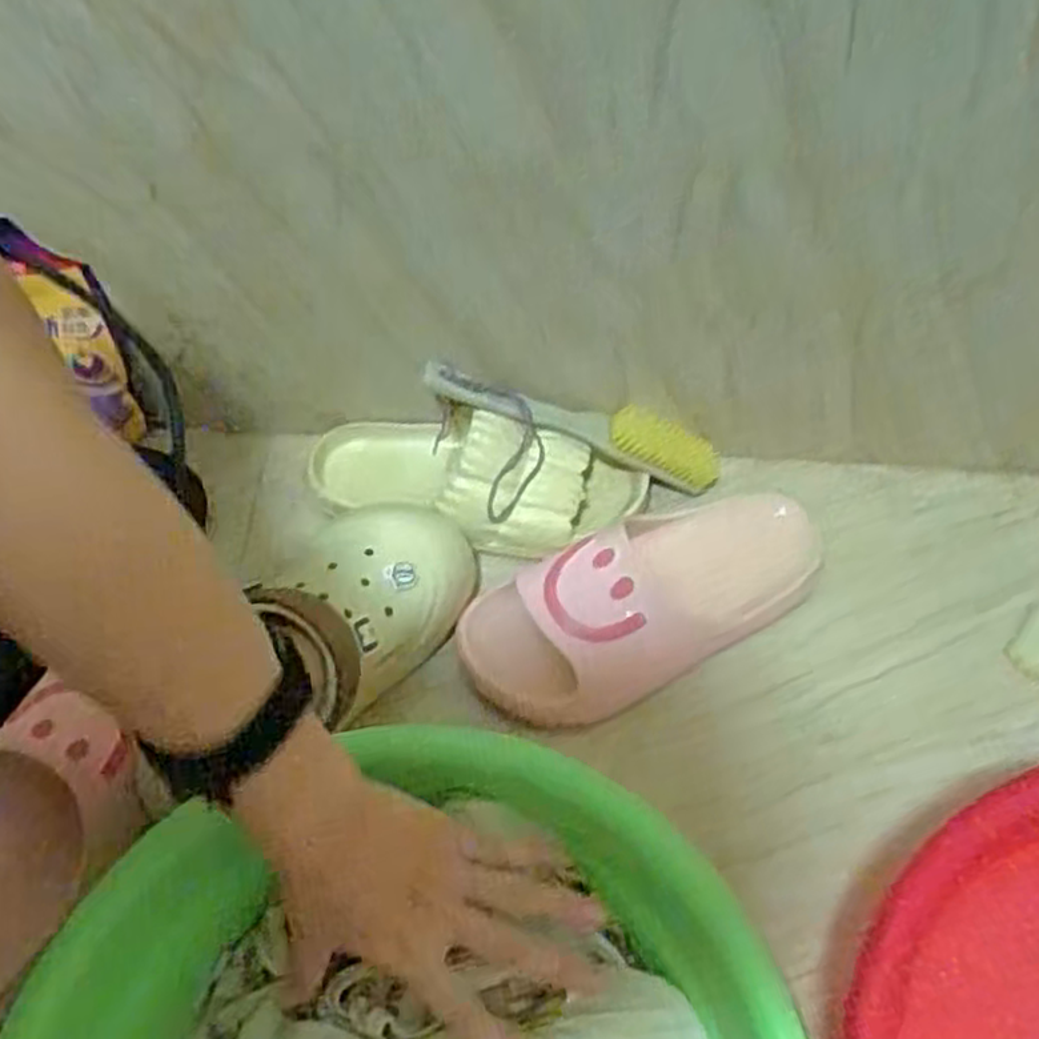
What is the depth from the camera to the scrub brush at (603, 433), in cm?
68.5
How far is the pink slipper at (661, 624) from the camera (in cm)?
64.7
